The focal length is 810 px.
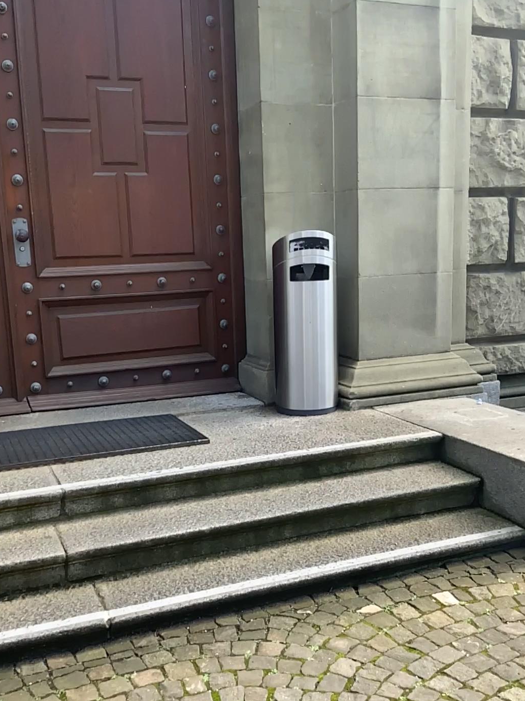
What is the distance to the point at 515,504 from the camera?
3731 mm

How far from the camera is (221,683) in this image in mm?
2600

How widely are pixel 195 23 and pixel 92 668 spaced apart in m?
3.84

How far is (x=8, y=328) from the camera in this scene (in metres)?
4.81

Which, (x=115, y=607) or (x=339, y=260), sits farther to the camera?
(x=339, y=260)

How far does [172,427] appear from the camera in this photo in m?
4.27

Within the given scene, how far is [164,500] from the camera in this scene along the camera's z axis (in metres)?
3.63

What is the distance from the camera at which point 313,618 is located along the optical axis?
9.87ft

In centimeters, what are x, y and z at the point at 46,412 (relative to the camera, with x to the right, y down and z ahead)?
(-120, 35, 454)

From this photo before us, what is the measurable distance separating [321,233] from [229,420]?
129 cm

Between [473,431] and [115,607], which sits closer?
[115,607]

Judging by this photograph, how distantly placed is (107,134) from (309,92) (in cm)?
123

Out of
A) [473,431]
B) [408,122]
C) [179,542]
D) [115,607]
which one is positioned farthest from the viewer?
[408,122]

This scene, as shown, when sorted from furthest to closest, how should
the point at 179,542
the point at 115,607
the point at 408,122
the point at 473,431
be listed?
the point at 408,122 → the point at 473,431 → the point at 179,542 → the point at 115,607

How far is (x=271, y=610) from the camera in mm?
3084

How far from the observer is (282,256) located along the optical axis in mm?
4742

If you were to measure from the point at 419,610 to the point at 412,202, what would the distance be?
2725mm

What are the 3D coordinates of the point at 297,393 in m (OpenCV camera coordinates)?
(0.21, 0.25, 4.67)

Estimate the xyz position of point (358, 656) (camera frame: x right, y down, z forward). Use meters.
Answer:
(0.33, 1.05, 2.72)

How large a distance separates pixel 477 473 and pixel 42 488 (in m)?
2.10

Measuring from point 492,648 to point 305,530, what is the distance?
1053 millimetres

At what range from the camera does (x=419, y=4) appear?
15.9 ft

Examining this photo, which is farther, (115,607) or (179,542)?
(179,542)
